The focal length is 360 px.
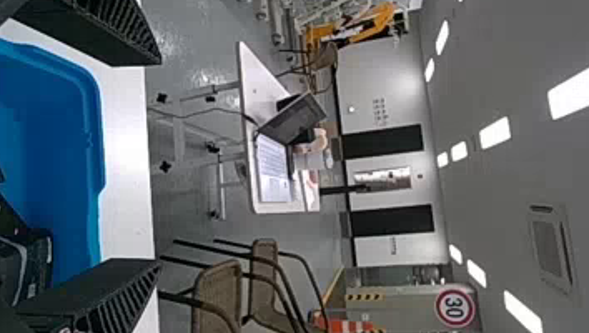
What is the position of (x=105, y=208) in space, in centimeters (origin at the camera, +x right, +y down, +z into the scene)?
(-24.4, 5.5, 46.3)

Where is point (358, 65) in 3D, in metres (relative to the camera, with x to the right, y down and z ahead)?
(1.554, -2.454, 8.756)

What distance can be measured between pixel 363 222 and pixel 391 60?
13.115 feet

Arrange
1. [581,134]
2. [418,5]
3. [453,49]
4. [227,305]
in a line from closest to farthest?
[227,305] → [581,134] → [453,49] → [418,5]

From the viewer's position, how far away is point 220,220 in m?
2.41

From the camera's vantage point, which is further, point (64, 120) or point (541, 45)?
point (541, 45)

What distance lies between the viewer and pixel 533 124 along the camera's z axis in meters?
3.80

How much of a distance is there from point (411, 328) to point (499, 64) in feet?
17.07

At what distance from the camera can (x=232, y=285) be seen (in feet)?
5.11

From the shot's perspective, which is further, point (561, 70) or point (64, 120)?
point (561, 70)

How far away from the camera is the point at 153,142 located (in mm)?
1878

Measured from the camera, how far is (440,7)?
22.495 feet

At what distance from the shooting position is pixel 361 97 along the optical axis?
8.79m

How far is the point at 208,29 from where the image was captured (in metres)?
2.73

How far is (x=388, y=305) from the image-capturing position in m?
7.26

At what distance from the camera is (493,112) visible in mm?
4975

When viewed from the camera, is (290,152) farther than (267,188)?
Yes

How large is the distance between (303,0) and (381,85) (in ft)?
13.26

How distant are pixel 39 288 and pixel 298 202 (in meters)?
1.42

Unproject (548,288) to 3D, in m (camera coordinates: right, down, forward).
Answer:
(2.725, 1.316, 3.894)

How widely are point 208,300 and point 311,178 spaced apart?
91.9 centimetres

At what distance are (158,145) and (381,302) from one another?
21.546 ft

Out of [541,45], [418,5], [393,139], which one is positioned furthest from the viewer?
[393,139]
